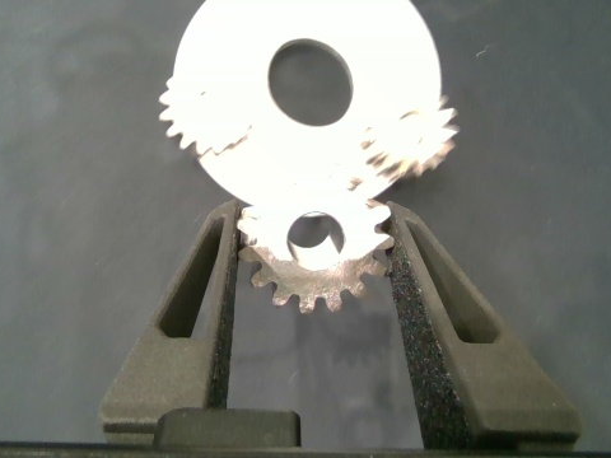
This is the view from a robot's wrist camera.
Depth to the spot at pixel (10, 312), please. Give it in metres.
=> 0.202
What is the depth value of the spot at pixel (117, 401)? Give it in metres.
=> 0.064
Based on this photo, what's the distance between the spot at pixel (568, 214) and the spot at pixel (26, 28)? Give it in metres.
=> 0.316
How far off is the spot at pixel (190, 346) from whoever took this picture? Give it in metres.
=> 0.072
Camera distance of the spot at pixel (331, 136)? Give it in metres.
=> 0.216
